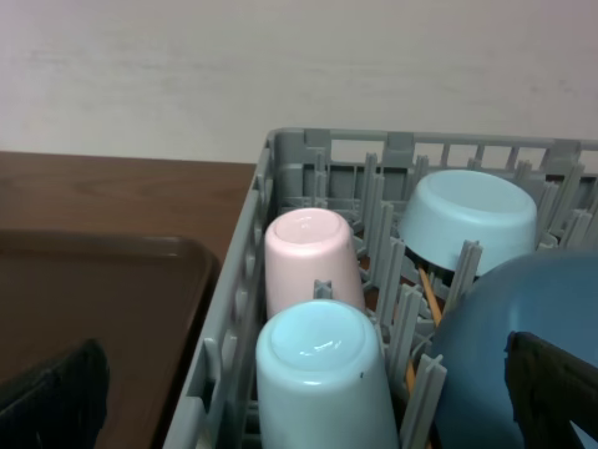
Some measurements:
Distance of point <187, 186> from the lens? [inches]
approximately 21.6 in

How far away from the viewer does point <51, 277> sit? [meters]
approximately 0.377 m

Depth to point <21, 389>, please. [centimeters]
approximately 6.8 cm

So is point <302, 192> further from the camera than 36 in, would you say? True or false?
false

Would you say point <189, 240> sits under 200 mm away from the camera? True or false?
false

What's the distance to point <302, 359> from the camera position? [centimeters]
approximately 17.6 cm

